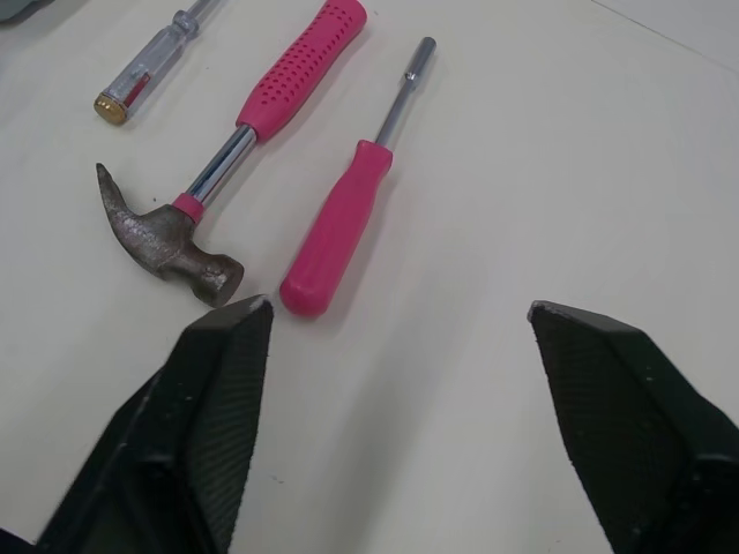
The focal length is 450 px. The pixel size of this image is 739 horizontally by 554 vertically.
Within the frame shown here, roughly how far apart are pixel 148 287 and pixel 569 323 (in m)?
0.148

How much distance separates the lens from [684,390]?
64mm

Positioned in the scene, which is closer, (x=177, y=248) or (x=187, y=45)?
(x=177, y=248)

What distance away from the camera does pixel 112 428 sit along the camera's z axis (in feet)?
0.197

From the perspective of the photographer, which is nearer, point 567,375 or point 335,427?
point 567,375

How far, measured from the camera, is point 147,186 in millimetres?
184

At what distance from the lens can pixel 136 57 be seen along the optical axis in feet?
0.670

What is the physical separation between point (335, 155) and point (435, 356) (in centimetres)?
9.9

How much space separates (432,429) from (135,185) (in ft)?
0.500

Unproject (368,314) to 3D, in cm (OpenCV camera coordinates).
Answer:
(0.0, 1.3, 17.8)

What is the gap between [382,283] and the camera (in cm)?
18.3

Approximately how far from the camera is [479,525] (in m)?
0.155

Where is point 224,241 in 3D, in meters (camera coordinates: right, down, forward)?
(-0.058, -0.016, 0.182)

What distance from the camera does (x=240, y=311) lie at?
0.088 metres

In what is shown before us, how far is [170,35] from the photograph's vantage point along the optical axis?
0.212m

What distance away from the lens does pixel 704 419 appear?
0.198 feet

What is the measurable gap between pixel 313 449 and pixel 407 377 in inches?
1.68

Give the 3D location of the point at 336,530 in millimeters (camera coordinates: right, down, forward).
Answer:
(-11, 83, 151)

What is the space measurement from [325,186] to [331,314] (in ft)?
0.192

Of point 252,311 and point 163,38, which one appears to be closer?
point 252,311

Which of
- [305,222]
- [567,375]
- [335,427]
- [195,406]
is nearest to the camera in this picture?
[195,406]

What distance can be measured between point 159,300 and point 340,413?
79 millimetres

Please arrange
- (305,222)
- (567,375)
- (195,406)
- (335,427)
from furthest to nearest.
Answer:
(305,222)
(335,427)
(567,375)
(195,406)
